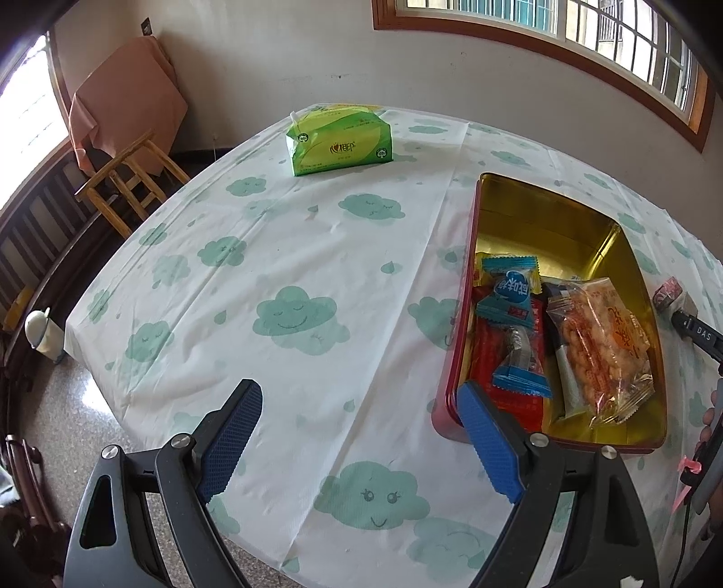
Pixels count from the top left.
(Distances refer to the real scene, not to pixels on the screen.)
Between pixel column 297, row 123 and pixel column 460, row 225, the distance is 249 millimetres.
The camera sees pixel column 532, row 372 at a depth of 136 millimetres.
Pixel column 460, row 225 sits 259 millimetres from the camera.
The straight-line distance between pixel column 482, row 144 and pixel column 497, row 472 is 471 millimetres.
A straight line from pixel column 180, row 428 to pixel column 410, row 158 would be 403 millimetres long.
